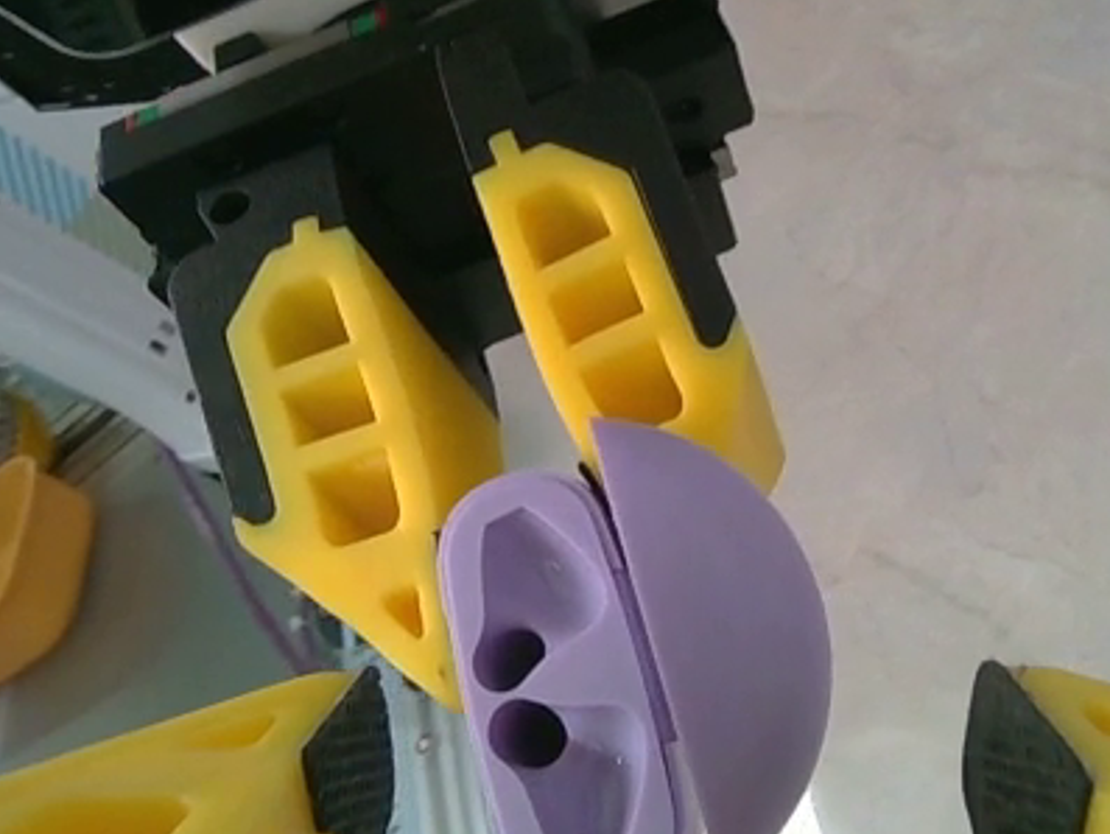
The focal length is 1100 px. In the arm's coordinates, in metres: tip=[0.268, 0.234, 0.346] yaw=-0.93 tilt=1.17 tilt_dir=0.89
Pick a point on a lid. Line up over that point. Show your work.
Lid: pixel (717, 569)
Spot straight below the gripper: (720, 751)
Error right in the picture: about 0.002 m
Error up in the picture: about 0.016 m
Picture right, in the arm's axes = (cos(yaw), sin(yaw)) = (cos(-0.93), sin(-0.93)) = (0.598, -0.802)
Picture up, in the arm's axes = (-sin(yaw), cos(yaw)) = (0.802, 0.598)
Move = error right * picture right + error up * picture up = 0.002 * (0.598, -0.802) + 0.016 * (0.802, 0.598) = (0.014, 0.008) m
Goal = tip + move = (0.268, 0.234) + (0.014, 0.008) = (0.282, 0.242) m
Distance to move = sqrt(0.014^2 + 0.008^2) = 0.016 m
Lined up before the move (within 0.02 m)? 0.016 < 0.02, so yes
